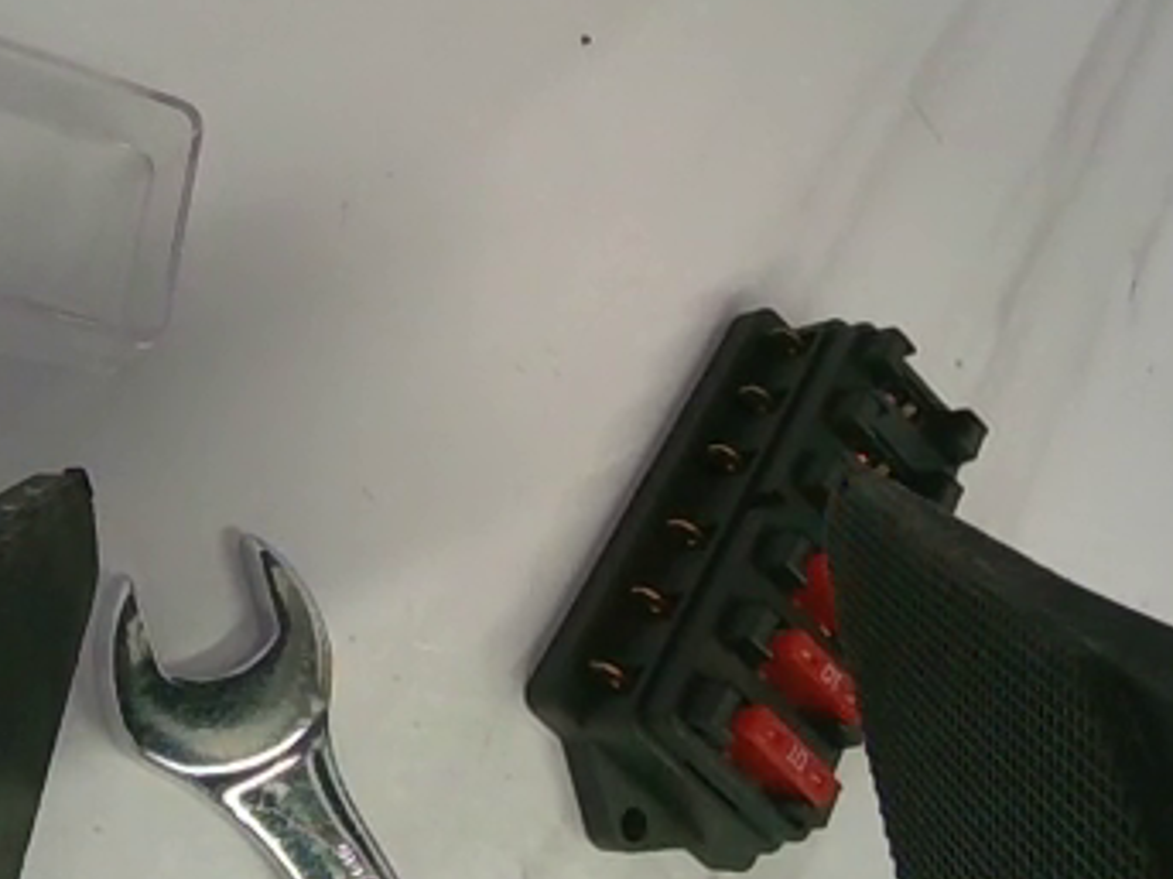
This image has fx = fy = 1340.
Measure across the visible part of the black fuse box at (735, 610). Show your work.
Real span ~ 10.2 cm
Endpoints: (636, 850), (853, 326)
Span in pixels = sqrt((853 - 636)**2 + (850 - 326)**2) = 567 px
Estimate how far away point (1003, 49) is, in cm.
34.5
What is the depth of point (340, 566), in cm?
21.4
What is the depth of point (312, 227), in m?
0.23
